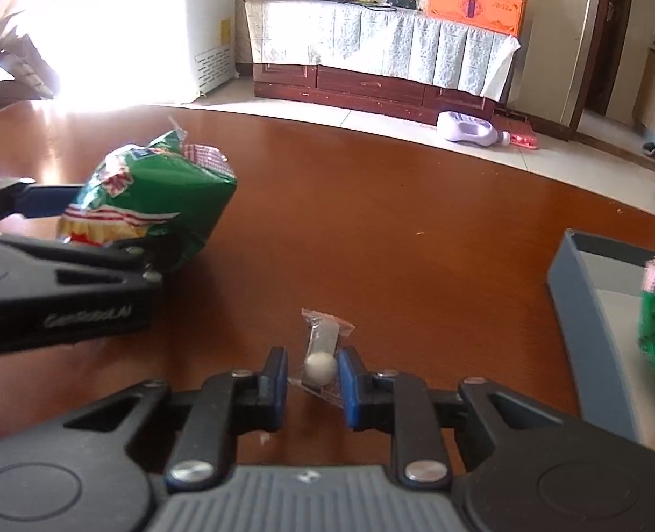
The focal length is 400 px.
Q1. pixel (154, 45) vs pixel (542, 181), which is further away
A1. Pixel (154, 45) is the more distant one.

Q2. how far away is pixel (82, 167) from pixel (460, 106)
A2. Around 1.7 m.

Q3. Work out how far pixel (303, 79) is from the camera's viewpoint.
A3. Maybe 1.8 m.

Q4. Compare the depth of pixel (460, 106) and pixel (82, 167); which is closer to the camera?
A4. Pixel (82, 167).

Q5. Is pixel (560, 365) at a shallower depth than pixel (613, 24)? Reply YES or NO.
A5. YES.

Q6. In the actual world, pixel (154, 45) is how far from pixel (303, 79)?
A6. Looks like 0.7 m.

